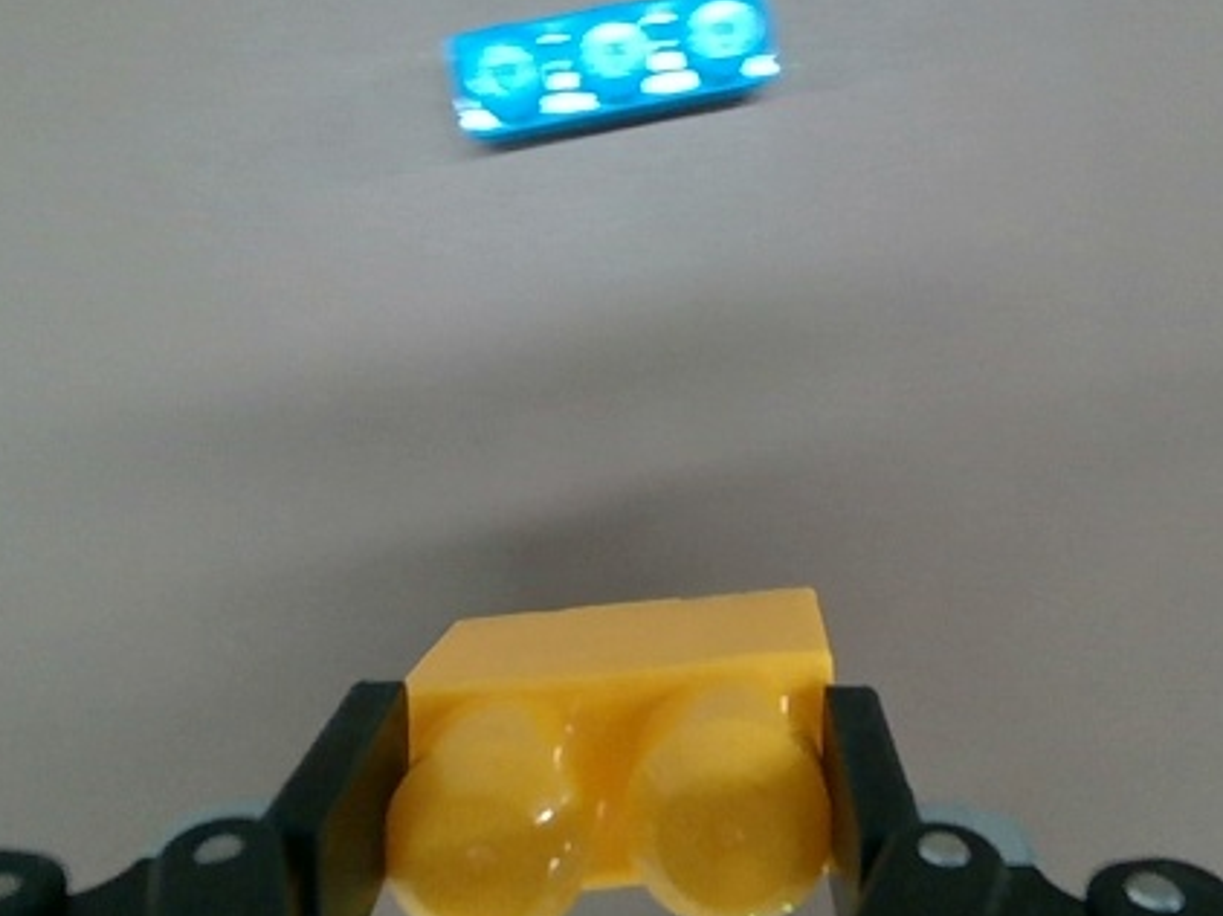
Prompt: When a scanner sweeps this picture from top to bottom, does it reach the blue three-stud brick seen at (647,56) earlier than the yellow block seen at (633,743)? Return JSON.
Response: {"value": "yes"}

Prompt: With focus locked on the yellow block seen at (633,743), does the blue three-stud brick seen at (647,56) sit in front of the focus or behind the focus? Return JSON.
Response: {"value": "behind the focus"}

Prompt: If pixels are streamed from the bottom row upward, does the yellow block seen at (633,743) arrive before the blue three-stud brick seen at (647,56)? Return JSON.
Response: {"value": "yes"}

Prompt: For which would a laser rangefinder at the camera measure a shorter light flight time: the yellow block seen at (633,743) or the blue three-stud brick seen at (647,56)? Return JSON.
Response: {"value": "the yellow block"}

